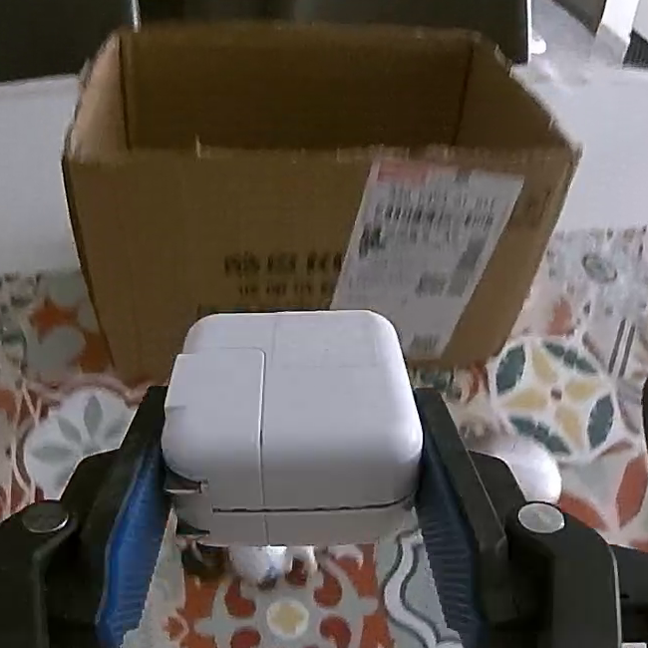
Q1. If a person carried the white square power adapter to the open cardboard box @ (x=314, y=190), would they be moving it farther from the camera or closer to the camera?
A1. farther

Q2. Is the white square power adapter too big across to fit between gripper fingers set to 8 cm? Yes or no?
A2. No

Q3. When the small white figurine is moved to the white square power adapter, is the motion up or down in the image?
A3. up

